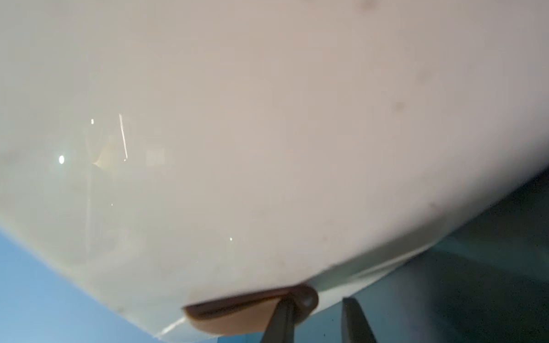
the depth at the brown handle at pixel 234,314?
Around 9.7 cm

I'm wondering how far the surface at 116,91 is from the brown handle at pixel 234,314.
Around 7.3 cm

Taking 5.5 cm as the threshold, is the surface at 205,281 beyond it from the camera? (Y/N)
Y

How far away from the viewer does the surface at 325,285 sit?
Around 9.9 cm

